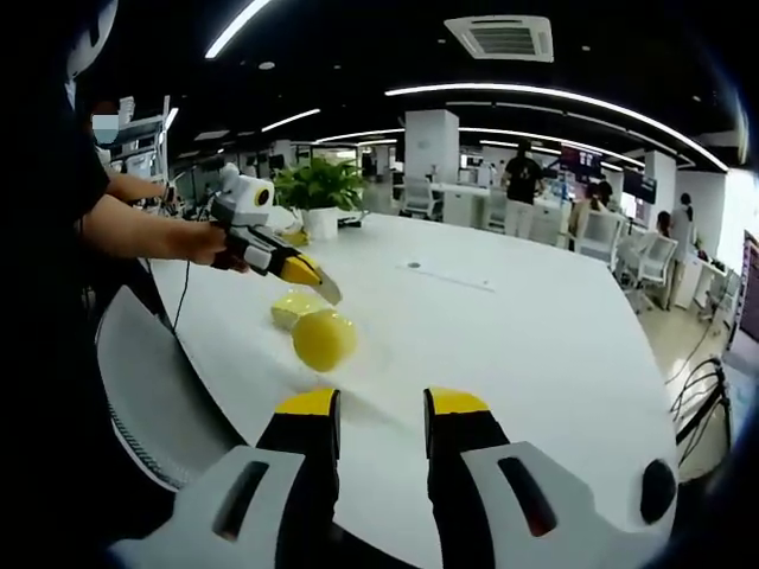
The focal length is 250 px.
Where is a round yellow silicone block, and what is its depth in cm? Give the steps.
Location: (323, 334)
Opposite edges: (302, 316), (344, 359)
Apparent size = √((344 − 302)² + (359 − 316)²) = 60 px
Physical size ≈ 7.2 cm
Distance from the camera = focal length × physical size ÷ apparent size = 250 × 7.2 ÷ 60 = 30.0 cm
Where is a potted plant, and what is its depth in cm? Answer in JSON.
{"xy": [317, 189], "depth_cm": 82.9}
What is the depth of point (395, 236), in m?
1.004
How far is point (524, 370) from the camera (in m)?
0.334
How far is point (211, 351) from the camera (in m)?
0.371
